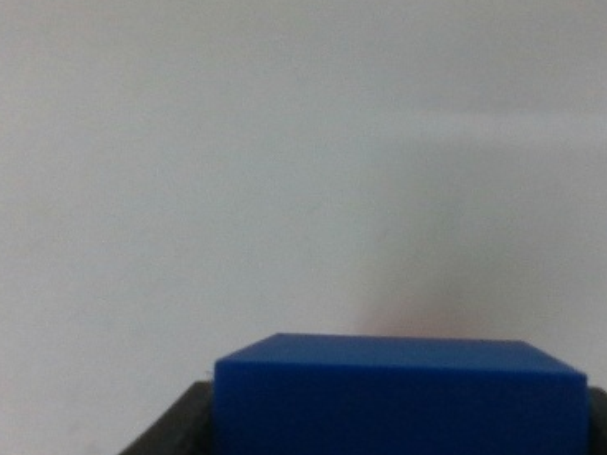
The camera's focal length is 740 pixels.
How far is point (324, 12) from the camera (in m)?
0.32
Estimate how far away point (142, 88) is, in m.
0.31
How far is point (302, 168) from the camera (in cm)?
30.9
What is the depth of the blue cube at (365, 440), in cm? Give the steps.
Actual size ≈ 5.3 cm
Edges: (215, 440), (586, 440)
Size in pixels = 586 - 215 = 371 px
Depth = focal length · actual size / size in pixels = 740 · 5.3 / 371 = 10.6 cm
